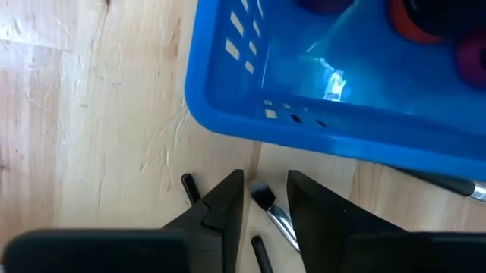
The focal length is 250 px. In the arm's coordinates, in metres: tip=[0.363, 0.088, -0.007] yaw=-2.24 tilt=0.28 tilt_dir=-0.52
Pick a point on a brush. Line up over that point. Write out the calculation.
Brush: at (260, 192)
Where the gripper would land: (266, 177)
Gap right in the image ~ -0.003 m
Gap up in the image ~ -0.006 m
Image right, in the arm's axes = (cos(yaw), sin(yaw)) = (cos(-2.24), sin(-2.24)) = (-0.620, -0.784)
Image up, in the arm's axes = (-sin(yaw), cos(yaw)) = (0.784, -0.620)
Move = gap right * image right + gap up * image up = -0.003 * (-0.620, -0.784) + (-0.006) * (0.784, -0.620) = (-0.003, 0.006) m
Goal = tip + move = (0.363, 0.088) + (-0.003, 0.006) = (0.360, 0.094) m
Distance to move = sqrt((-0.003)**2 + 0.006**2) = 0.007 m
Already lined up (within 0.02 m)? 0.007 < 0.02, so yes
